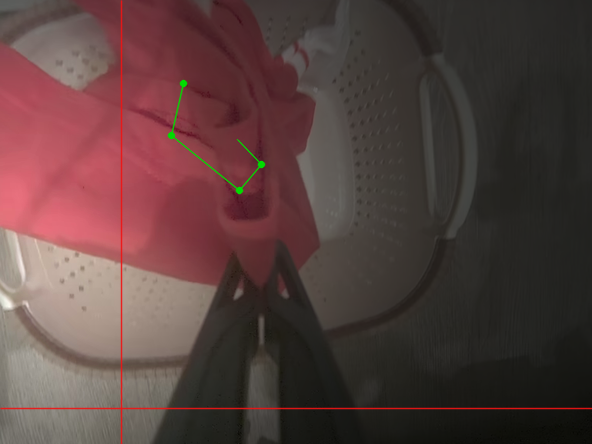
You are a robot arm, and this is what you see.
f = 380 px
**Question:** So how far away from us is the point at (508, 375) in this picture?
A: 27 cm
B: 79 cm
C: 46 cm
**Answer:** C: 46 cm

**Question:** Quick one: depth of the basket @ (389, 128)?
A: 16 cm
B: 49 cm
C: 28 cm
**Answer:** C: 28 cm

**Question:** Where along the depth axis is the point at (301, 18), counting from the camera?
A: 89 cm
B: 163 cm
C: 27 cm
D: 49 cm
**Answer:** C: 27 cm

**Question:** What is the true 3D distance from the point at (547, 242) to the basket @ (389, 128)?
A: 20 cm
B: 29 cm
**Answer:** B: 29 cm

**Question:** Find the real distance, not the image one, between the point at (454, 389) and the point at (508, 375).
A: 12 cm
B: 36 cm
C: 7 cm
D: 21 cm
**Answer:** C: 7 cm

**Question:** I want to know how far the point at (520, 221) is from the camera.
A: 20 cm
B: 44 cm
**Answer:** B: 44 cm

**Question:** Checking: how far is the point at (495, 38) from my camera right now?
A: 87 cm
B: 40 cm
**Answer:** B: 40 cm

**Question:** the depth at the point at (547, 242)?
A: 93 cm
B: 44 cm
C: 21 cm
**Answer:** B: 44 cm

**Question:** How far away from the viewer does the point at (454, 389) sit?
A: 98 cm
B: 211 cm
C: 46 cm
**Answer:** C: 46 cm

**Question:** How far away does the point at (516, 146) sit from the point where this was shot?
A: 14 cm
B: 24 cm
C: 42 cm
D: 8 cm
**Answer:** C: 42 cm

